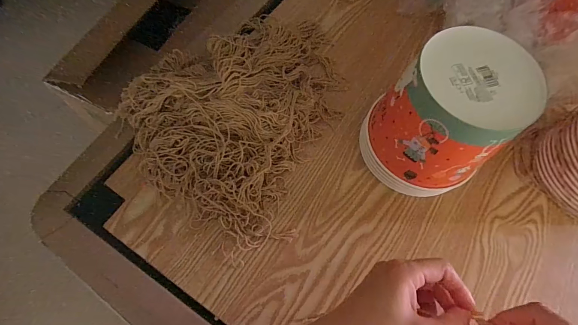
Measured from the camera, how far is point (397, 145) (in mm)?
366

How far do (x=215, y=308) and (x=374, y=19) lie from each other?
533 mm

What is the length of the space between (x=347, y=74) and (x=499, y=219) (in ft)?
1.011

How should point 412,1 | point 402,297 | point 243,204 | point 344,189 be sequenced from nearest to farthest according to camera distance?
point 402,297 < point 243,204 < point 344,189 < point 412,1

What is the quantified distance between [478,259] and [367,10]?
44.8 cm

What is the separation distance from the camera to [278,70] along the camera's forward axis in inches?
17.94

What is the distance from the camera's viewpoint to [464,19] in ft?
1.608

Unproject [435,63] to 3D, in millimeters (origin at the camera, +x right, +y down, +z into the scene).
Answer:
(152, -103, 316)

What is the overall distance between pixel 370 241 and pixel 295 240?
0.100m

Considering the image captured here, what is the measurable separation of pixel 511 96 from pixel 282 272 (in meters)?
0.319

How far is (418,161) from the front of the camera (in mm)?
359

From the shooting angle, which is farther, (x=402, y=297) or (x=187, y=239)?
(x=187, y=239)

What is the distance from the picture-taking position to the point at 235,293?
372 millimetres

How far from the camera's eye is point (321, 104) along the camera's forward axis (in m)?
0.469

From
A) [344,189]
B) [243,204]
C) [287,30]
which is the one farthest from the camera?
[287,30]

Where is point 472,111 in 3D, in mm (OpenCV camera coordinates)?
(179, -50, 297)

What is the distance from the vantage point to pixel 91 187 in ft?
1.282

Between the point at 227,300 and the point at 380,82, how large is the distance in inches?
15.69

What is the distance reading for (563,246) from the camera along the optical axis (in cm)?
41.0

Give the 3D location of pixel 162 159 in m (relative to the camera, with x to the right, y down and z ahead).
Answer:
(-0.167, -0.004, 0.403)

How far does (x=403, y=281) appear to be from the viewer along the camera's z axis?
0.236 m

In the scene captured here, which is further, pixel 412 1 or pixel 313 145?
pixel 412 1

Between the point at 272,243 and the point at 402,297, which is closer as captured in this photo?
the point at 402,297
